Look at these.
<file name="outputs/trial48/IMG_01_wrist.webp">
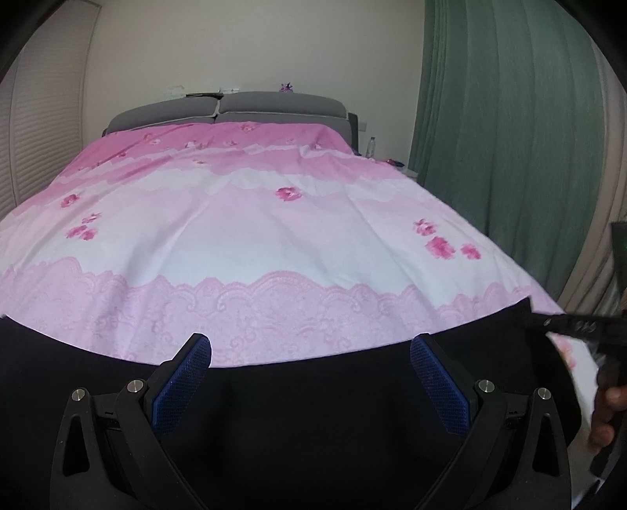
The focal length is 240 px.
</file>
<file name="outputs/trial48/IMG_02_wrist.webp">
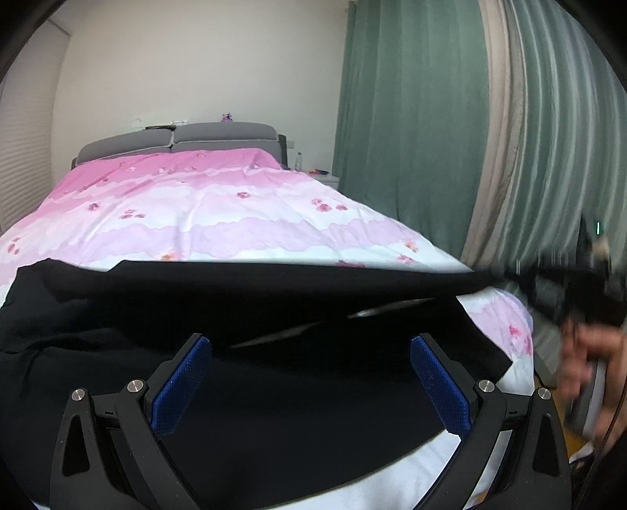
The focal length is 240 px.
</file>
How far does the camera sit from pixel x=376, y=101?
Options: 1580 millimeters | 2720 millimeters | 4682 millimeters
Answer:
1580 millimeters
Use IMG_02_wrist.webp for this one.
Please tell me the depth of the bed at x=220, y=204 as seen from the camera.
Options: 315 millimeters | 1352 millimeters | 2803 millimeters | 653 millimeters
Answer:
653 millimeters
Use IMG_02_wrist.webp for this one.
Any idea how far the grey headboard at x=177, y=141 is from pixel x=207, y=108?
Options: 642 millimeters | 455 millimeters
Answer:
455 millimeters
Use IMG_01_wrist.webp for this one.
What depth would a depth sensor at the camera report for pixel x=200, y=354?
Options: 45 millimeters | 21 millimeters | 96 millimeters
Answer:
96 millimeters
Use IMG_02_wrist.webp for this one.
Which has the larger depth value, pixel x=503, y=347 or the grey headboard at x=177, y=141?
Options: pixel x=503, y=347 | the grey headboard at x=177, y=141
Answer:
the grey headboard at x=177, y=141
